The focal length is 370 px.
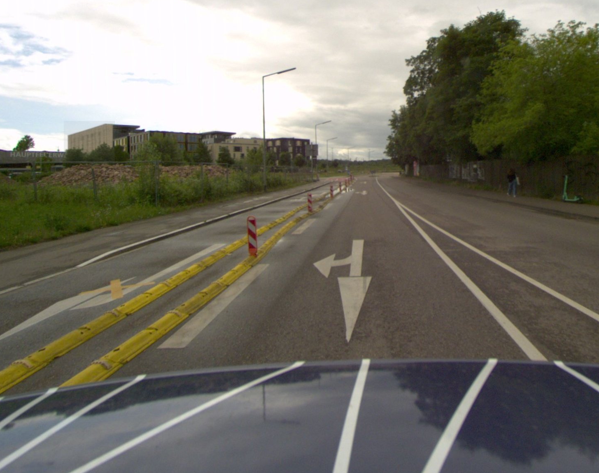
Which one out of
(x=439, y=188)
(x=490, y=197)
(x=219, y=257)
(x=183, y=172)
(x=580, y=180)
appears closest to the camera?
(x=219, y=257)

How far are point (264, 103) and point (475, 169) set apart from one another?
16.2 metres

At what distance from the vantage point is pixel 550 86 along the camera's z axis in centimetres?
1428

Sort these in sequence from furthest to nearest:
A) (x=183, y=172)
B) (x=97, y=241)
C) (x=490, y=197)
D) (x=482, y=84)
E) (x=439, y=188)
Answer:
(x=183, y=172) → (x=439, y=188) → (x=482, y=84) → (x=490, y=197) → (x=97, y=241)

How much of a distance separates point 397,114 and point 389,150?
266 inches

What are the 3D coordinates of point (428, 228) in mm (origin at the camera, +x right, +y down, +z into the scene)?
(3637, -193, 10086)

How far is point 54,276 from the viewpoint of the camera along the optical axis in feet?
24.5

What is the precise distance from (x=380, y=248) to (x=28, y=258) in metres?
7.09

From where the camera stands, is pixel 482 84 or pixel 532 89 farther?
pixel 482 84

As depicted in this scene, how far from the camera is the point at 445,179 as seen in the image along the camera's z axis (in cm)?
3170

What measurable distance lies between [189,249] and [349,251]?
3.69 metres

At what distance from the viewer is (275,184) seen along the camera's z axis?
1250 inches

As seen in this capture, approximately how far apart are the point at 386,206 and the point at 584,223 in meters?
7.64

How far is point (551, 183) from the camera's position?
633 inches

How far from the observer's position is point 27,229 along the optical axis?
1115 centimetres

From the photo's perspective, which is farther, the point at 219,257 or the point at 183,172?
the point at 183,172

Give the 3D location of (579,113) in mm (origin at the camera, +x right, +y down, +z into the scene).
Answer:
(12015, -5121, 13645)

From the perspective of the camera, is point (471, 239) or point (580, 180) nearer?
point (471, 239)

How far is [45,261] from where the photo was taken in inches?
334

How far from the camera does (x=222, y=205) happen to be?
19052 millimetres

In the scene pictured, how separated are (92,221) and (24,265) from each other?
421 cm

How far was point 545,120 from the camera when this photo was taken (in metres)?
14.2

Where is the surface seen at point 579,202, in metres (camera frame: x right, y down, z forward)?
(11.14, -1.23, 13.16)
